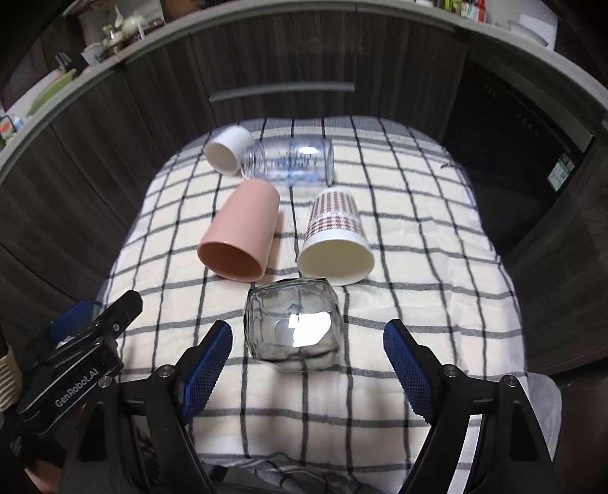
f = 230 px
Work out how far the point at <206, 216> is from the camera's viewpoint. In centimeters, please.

31.6 centimeters

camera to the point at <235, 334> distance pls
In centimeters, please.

23.0 centimeters

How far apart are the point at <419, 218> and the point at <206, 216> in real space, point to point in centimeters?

30.2 centimeters

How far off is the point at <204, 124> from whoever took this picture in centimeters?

85.8 centimeters

